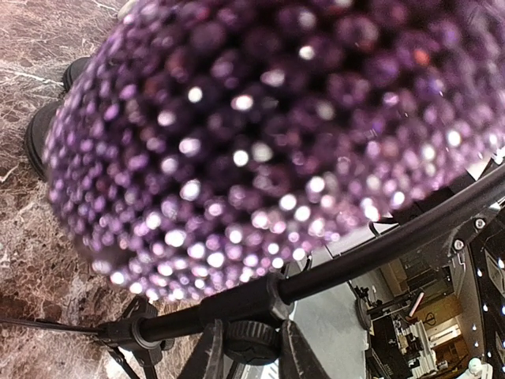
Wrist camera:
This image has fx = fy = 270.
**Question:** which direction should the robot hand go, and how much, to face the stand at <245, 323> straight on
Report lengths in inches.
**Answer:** left 0.1 in, up 0.4 in

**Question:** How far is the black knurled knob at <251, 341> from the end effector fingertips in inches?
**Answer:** 0.5 in

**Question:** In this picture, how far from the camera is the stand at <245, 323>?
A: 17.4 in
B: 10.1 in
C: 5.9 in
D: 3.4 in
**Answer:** D

